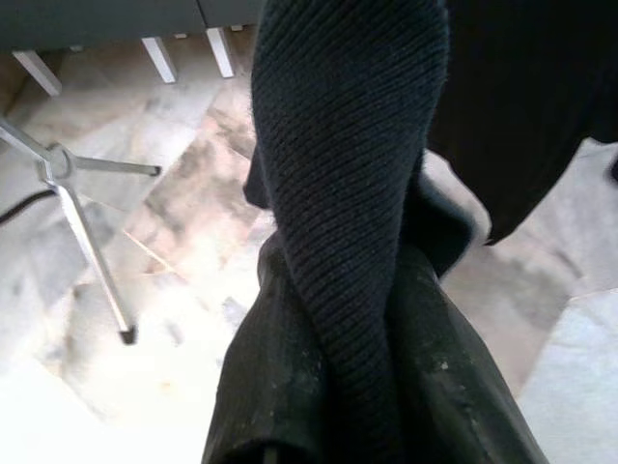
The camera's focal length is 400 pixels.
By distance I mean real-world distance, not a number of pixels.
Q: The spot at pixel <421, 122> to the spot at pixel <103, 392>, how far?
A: 89.3 cm
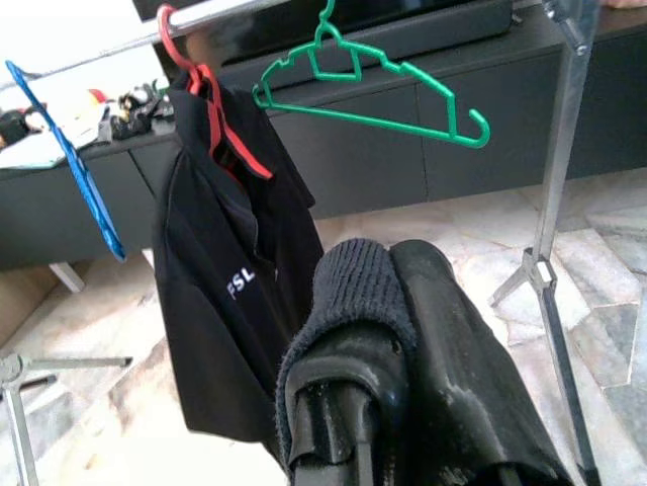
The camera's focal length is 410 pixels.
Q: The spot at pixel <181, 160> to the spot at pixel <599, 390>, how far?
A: 91.0 cm
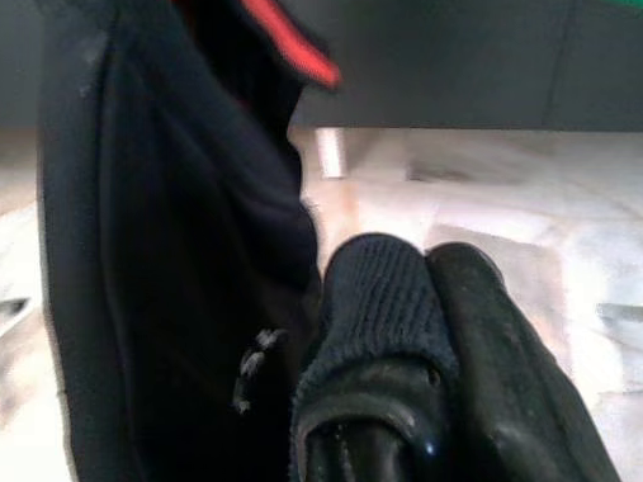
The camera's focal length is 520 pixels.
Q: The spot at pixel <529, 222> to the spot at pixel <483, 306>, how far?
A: 89.8 cm
